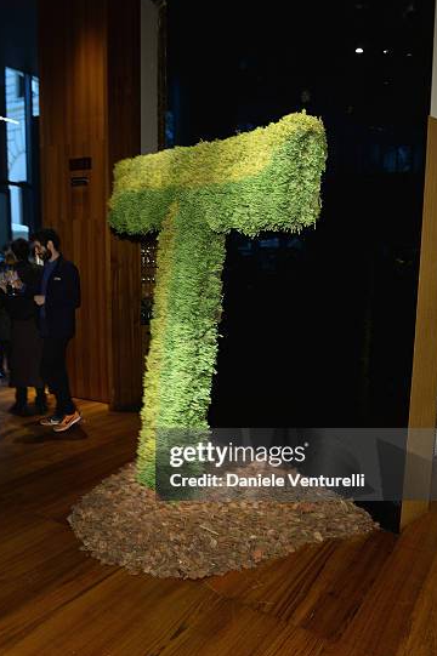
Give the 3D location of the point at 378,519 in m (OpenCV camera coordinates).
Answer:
(0.98, 1.18, 3.28)

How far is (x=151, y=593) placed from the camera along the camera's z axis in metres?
2.52

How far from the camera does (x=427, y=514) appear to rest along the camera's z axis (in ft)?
11.2

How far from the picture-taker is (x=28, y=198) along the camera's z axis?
10.4m

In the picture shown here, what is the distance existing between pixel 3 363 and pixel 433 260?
581 cm

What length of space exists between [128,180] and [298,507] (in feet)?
7.89

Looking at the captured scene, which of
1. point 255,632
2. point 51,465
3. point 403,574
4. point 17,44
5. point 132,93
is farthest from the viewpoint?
point 17,44

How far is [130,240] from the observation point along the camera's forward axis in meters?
5.47

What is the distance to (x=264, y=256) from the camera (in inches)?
154

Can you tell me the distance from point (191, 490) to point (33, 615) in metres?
1.23

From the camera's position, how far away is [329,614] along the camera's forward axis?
2399 mm

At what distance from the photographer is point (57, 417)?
4993mm

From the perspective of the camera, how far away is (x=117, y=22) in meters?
5.29

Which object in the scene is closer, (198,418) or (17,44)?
(198,418)

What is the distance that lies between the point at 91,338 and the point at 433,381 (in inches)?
148

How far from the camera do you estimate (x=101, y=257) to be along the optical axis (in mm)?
5655

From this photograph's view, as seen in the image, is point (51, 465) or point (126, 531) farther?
point (51, 465)

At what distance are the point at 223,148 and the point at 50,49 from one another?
152 inches

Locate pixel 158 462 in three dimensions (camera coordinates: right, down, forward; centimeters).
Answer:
(-38, 85, 335)

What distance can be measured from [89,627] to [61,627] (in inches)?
4.7

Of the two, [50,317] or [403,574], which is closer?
[403,574]

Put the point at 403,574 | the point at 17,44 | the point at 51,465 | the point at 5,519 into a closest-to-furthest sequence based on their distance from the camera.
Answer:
the point at 403,574 < the point at 5,519 < the point at 51,465 < the point at 17,44

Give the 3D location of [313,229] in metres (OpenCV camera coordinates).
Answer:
(0.63, -0.65, 3.59)
